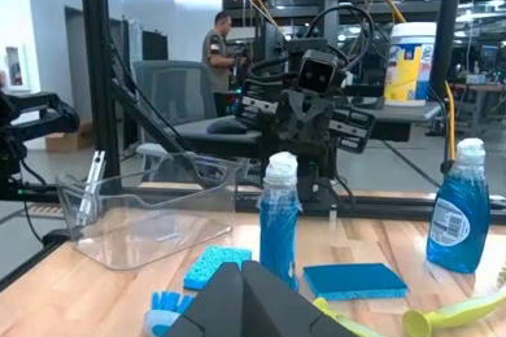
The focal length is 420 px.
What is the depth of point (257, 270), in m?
0.10
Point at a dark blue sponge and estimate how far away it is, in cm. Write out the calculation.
Pixel: (348, 281)
Opposite edges: (308, 283), (400, 279)
Span in the image = √((400 − 308)² + (283 − 279)²) = 92 px
Actual span ≈ 11.1 cm
Depth = focal length × actual span / span in the image = 420 × 11.1 / 92 = 50.7 cm
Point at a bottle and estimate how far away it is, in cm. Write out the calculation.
Pixel: (459, 223)
Opposite edges: (450, 269), (478, 138)
Span in the image = √((478 − 450)² + (269 − 138)²) = 134 px
Actual span ≈ 16.7 cm
Depth = focal length × actual span / span in the image = 420 × 16.7 / 134 = 52.3 cm
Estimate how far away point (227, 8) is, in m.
4.93
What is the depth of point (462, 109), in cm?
579.6
